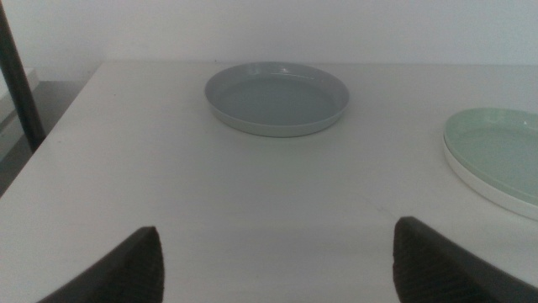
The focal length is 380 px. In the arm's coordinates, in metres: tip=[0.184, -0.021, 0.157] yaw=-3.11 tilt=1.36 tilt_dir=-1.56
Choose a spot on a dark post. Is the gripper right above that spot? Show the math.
Dark post: pixel (18, 76)
Where the gripper would land: below the image
Error right in the image ≈ -0.249 m
Error up in the image ≈ 0.283 m
Image right, in the arm's axes = (cos(yaw), sin(yaw)) = (cos(-3.11), sin(-3.11)) = (-1.000, -0.032)
Image up, in the arm's axes = (-sin(yaw), cos(yaw)) = (0.032, -1.000)
Move = error right * image right + error up * image up = -0.249 * (-1.000, -0.032) + 0.283 * (0.032, -1.000) = (0.258, -0.275) m
Goal = tip + move = (0.184, -0.021) + (0.258, -0.275) = (0.442, -0.296) m
Length of the move = sqrt(0.258^2 + (-0.275)^2) = 0.377 m
Lined up (within 0.02 m)? 0.377 >= 0.02, so no
